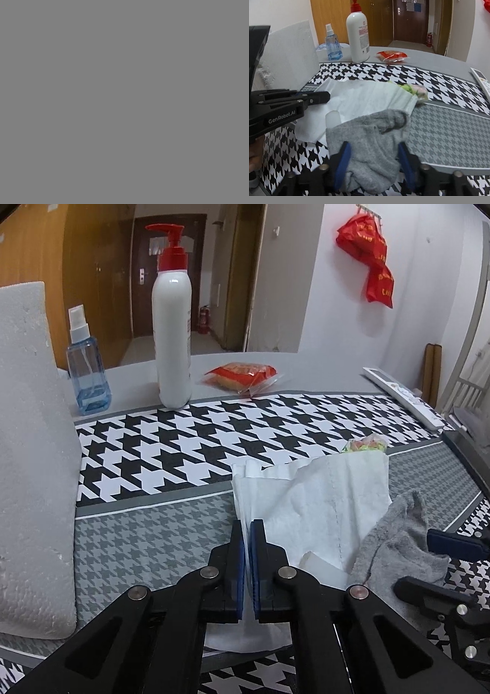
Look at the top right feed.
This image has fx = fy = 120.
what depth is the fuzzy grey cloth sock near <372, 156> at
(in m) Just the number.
0.101

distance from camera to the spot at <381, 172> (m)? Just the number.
0.092

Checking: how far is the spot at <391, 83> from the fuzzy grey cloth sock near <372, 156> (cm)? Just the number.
9.7

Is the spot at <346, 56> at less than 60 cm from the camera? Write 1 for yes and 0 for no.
1

